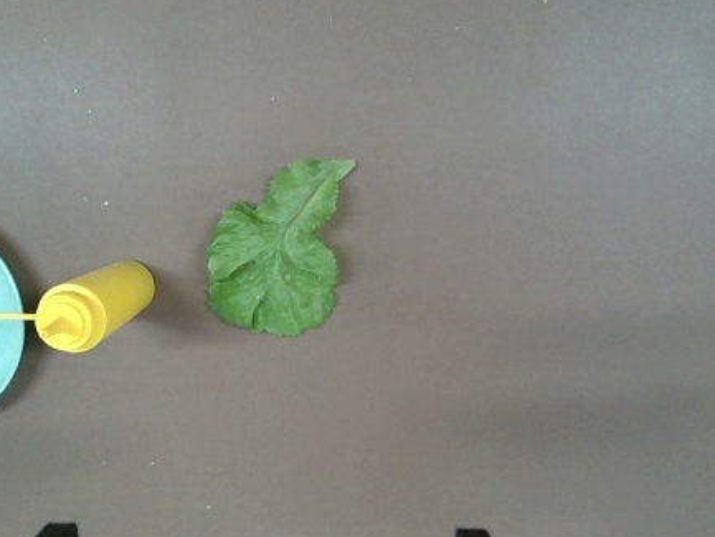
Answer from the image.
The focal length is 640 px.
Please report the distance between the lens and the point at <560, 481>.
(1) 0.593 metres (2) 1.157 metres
1
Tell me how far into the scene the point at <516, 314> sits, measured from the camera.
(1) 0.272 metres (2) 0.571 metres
2
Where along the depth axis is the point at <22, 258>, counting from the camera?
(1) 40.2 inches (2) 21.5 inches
2
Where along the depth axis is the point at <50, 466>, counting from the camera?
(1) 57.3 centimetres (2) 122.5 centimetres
1
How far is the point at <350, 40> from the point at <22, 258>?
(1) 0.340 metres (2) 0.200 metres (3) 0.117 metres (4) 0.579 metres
1
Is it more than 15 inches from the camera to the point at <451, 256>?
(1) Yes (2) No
1
